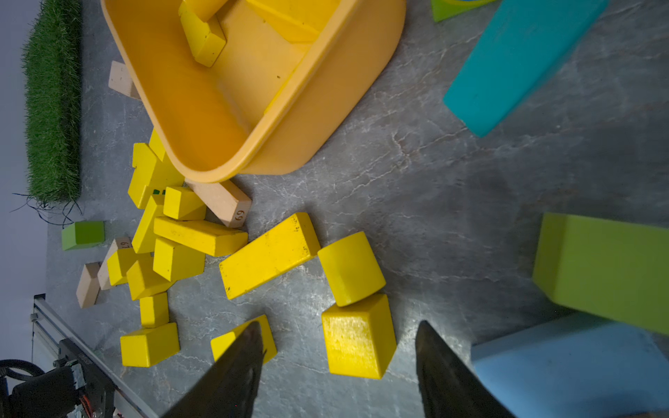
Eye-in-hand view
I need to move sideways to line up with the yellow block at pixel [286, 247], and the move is 3 cm to the left.
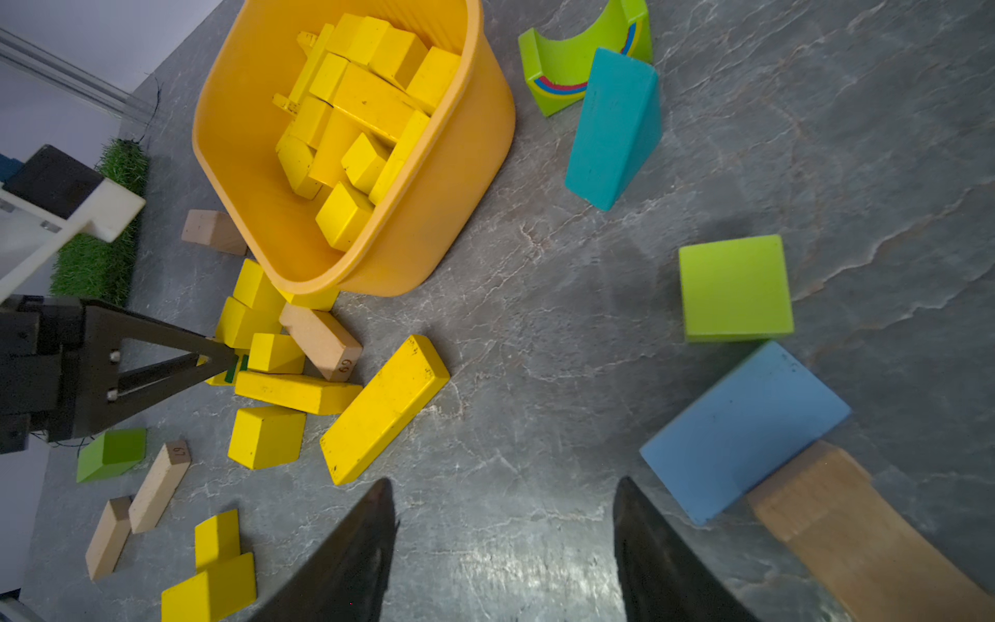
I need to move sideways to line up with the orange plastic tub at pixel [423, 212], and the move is 4 cm to the left.
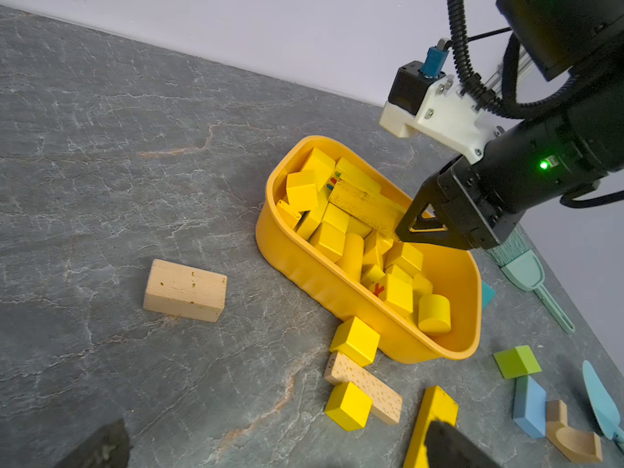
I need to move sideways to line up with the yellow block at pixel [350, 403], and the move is 7 cm to the right.
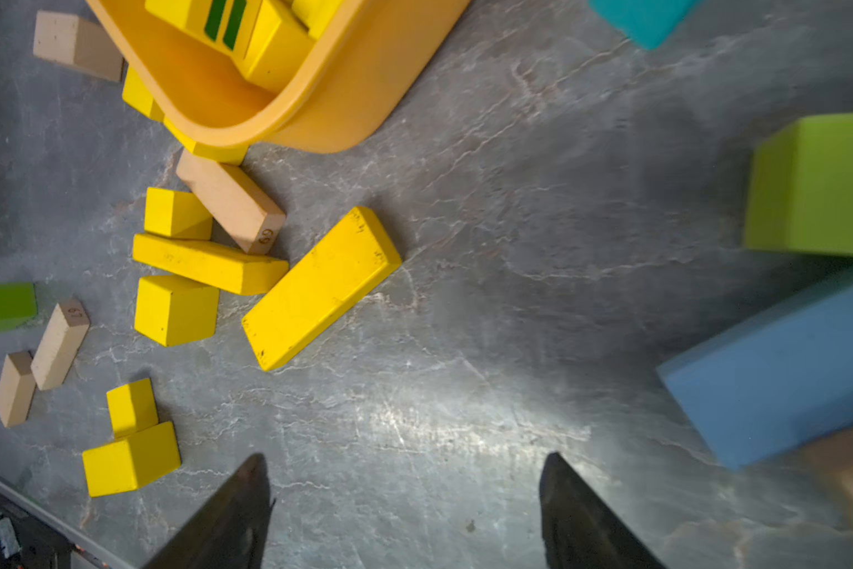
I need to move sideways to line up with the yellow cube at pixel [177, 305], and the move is 12 cm to the left.
